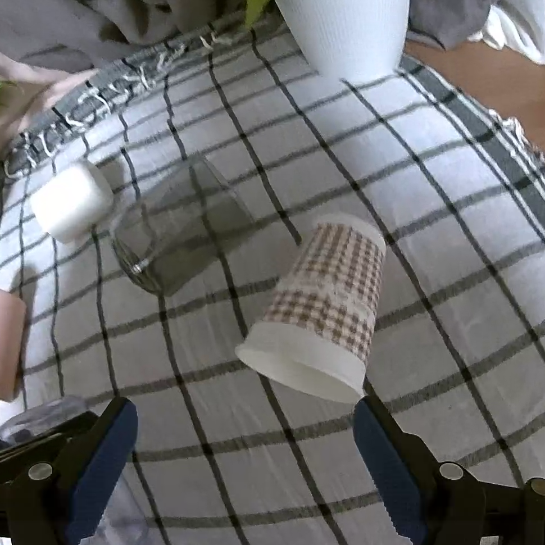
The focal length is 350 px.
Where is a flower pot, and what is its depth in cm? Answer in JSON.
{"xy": [353, 40], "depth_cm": 23.0}
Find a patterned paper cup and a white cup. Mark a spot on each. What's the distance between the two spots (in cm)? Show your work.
Patterned paper cup: pixel (312, 337), depth ~ 15.1 cm
White cup: pixel (75, 198), depth ~ 27.4 cm
Gap in the image plane ~ 21.4 cm
Depth gap = 27.4 - 15.1 = 12.3 cm
Straight-line distance = sqrt(gap in the image plane**2 + depth gap**2) = sqrt(21.4**2 + 12.3**2) = 24.7 cm
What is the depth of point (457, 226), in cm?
20.6
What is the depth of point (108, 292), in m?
0.284
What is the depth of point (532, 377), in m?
0.159
